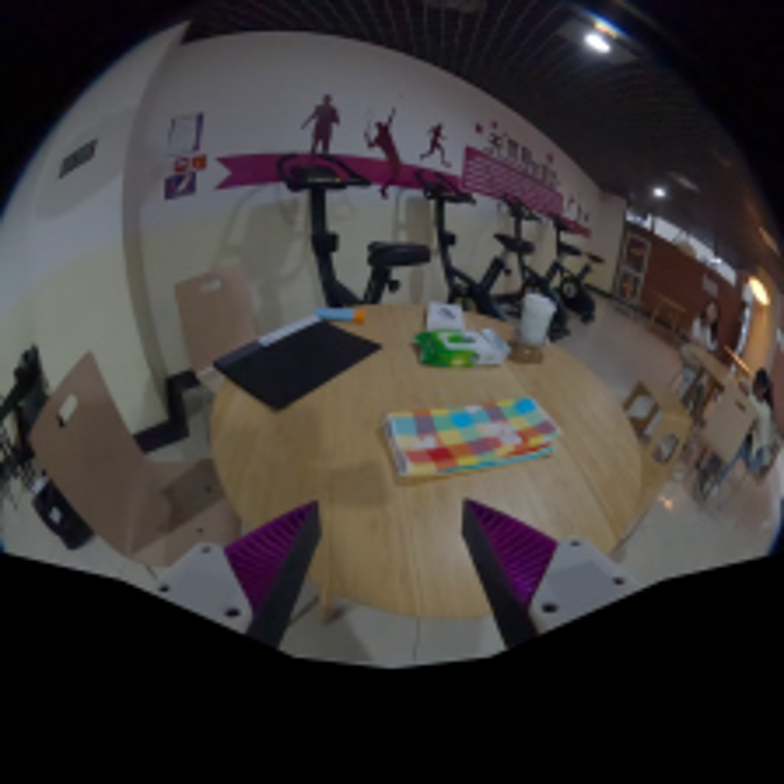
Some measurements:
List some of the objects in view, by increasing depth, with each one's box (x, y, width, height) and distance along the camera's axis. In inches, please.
colorful checkered cloth: [385, 399, 175, 77], 17.8 in
black mat: [214, 322, 168, 88], 22.8 in
green wet wipes pack: [416, 329, 92, 39], 26.5 in
white cup: [518, 294, 38, 52], 27.3 in
white small box: [427, 301, 39, 31], 33.5 in
wooden chair: [175, 266, 84, 150], 46.6 in
black exercise bike: [276, 154, 154, 154], 53.7 in
black exercise bike: [416, 168, 92, 154], 87.3 in
black exercise bike: [497, 196, 73, 144], 118.9 in
black exercise bike: [560, 252, 46, 70], 152.8 in

